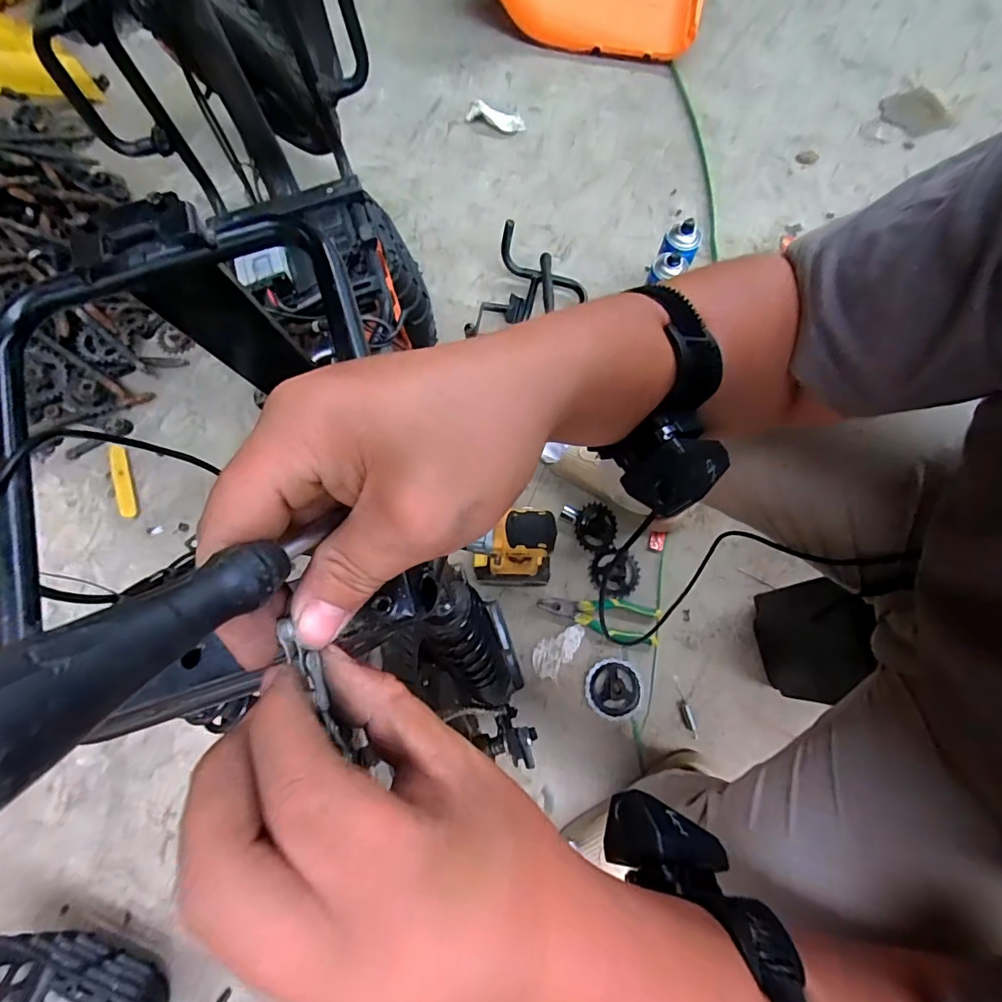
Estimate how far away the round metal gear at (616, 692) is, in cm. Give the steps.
Edges: (612, 658), (612, 719)
Actual span: about 9.6 cm
Span in pixels = 719 - 658 = 61 px
Focal length: about 490 px
Distance = focal length * actual span / span in pixels = 490 * 9.6 / 61 = 77.1 cm
